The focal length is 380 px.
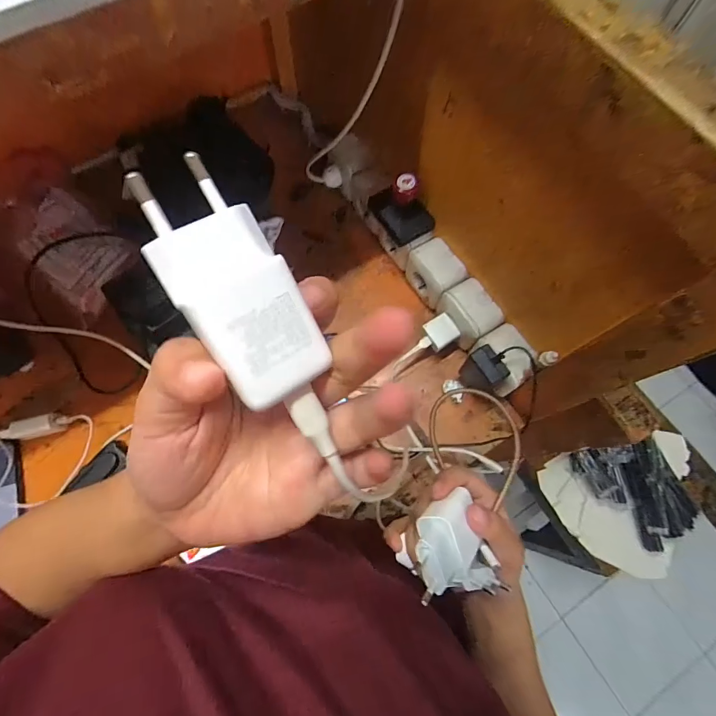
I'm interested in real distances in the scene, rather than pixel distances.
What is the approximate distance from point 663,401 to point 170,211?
2008mm

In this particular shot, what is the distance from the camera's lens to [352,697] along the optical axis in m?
0.184

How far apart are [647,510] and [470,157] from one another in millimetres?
792

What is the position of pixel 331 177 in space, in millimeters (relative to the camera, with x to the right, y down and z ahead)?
(-45, -302, 643)

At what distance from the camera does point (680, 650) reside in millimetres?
1114

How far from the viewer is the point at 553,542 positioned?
110.6 cm

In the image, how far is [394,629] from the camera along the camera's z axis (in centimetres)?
20.8

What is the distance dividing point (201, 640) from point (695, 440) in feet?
7.387

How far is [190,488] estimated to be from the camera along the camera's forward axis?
0.499ft

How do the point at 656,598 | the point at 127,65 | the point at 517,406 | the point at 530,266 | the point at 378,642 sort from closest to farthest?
1. the point at 378,642
2. the point at 127,65
3. the point at 530,266
4. the point at 517,406
5. the point at 656,598

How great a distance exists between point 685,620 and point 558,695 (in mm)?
481

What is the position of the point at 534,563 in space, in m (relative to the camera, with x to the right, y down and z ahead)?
(0.548, 0.640, 1.194)

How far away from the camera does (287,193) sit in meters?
0.681

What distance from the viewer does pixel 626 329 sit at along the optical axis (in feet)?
1.083

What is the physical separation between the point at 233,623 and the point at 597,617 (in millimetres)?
1333

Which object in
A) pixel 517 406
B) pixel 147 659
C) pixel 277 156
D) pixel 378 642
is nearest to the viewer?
pixel 147 659

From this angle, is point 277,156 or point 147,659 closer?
point 147,659

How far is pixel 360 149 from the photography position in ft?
2.027

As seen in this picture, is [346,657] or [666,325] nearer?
[346,657]

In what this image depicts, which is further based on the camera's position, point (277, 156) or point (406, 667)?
point (277, 156)

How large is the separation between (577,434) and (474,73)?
47.4 centimetres

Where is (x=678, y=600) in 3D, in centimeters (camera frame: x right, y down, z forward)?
(93.9, 71.0, 112.5)

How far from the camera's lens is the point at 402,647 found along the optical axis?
200mm
